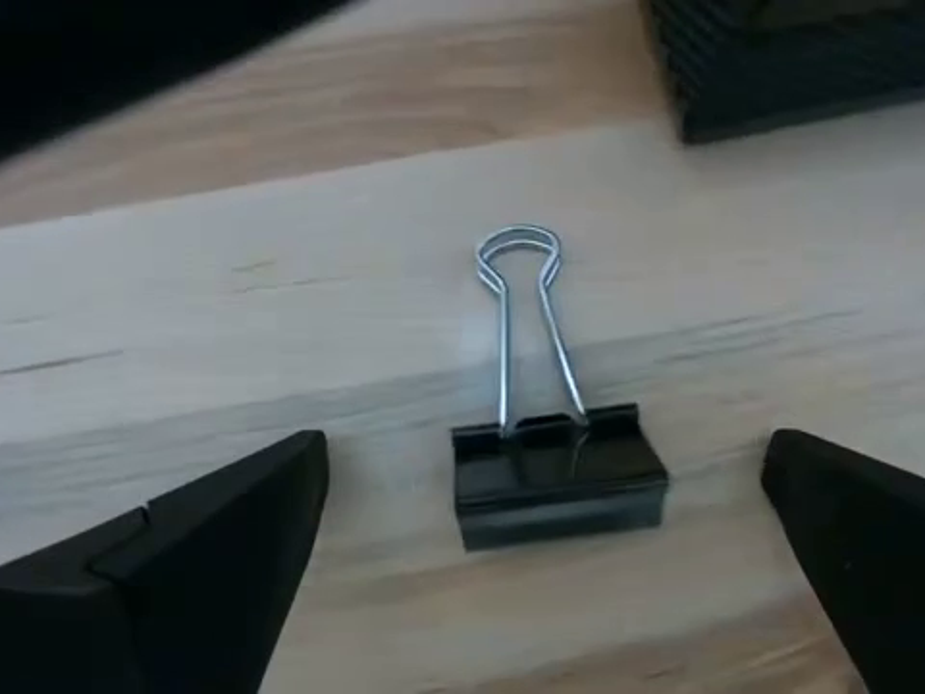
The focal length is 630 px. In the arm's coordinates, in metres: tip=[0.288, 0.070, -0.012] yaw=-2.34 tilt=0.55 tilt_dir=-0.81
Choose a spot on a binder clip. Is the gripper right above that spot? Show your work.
Binder clip: pixel (559, 475)
Where the gripper would land: (555, 462)
Error right in the image: about 0.000 m
Error up in the image: about -0.001 m
Image right, in the arm's axes = (cos(yaw), sin(yaw)) = (cos(-2.34), sin(-2.34)) = (-0.696, -0.718)
Image up, in the arm's axes = (-sin(yaw), cos(yaw)) = (0.718, -0.696)
Move = error right * image right + error up * image up = 0.000 * (-0.696, -0.718) + (-0.001) * (0.718, -0.696) = (-0.001, 0.001) m
New position = tip + move = (0.288, 0.070) + (-0.001, 0.001) = (0.287, 0.071) m
Distance to move = sqrt((-0.001)^2 + 0.001^2) = 0.001 m
Lined up (within 0.02 m)? 0.001 < 0.02, so yes
